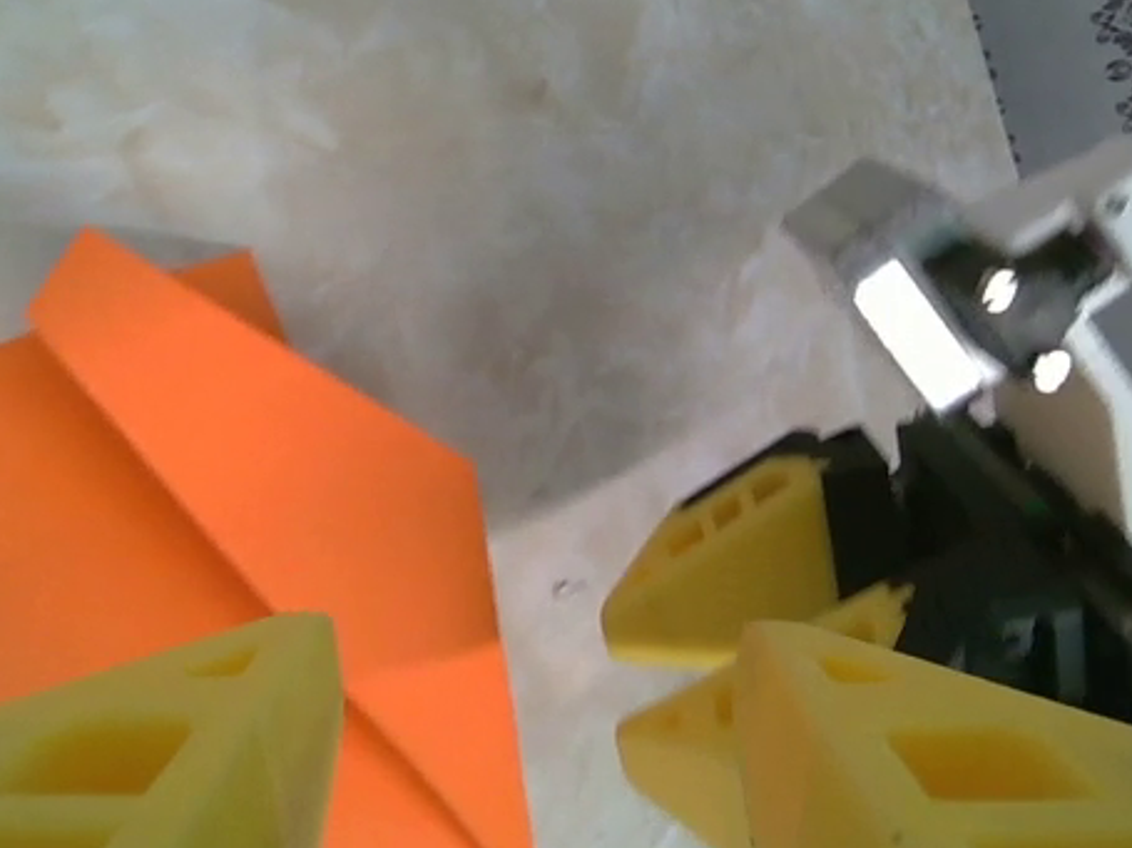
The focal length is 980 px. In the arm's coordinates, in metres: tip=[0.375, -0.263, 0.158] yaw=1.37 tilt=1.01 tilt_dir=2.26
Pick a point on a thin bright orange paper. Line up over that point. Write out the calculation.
Thin bright orange paper: pixel (3, 503)
Spot straight below the gripper: (29, 608)
Error right in the image: about -0.007 m
Error up in the image: about 0.020 m
Image right, in the arm's axes = (cos(yaw), sin(yaw)) = (cos(1.37), sin(1.37)) = (0.199, 0.980)
Image up, in the arm's axes = (-sin(yaw), cos(yaw)) = (-0.980, 0.199)
Move = error right * image right + error up * image up = -0.007 * (0.199, 0.980) + 0.020 * (-0.980, 0.199) = (-0.021, -0.003) m
Goal = tip + move = (0.375, -0.263) + (-0.021, -0.003) = (0.354, -0.266) m
Distance to move = sqrt((-0.021)^2 + (-0.003)^2) = 0.021 m
Lined up to begin with (within 0.02 m)? 0.021 >= 0.02, so no
